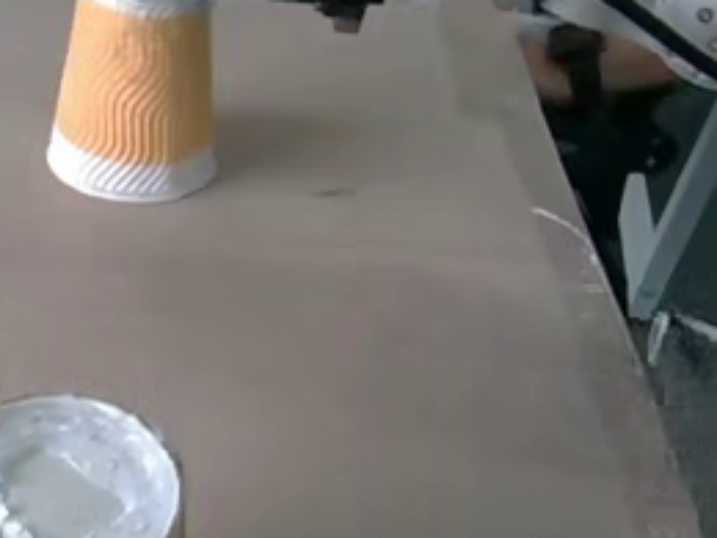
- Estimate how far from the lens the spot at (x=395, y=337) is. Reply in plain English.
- It's about 15in away.
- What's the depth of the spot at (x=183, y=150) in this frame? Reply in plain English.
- Maybe 17in.
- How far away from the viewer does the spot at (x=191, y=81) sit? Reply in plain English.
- 16in from the camera.
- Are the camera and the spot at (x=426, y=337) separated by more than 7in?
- Yes
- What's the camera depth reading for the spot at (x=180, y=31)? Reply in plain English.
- Roughly 16in from the viewpoint.
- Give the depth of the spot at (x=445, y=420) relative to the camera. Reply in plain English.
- About 14in from the camera.
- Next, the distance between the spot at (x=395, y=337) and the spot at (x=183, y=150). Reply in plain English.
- Straight line: 5in.
